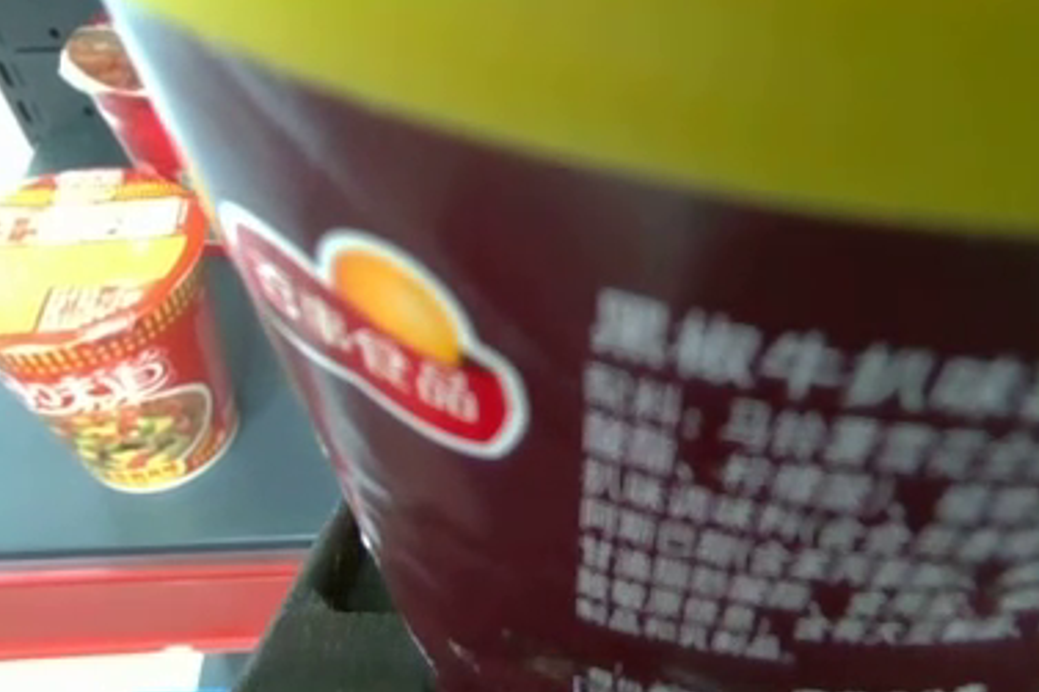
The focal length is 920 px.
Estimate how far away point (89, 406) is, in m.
0.309
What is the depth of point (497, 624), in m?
0.063
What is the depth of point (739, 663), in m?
0.058
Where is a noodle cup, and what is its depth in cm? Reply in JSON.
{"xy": [73, 304], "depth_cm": 29.1}
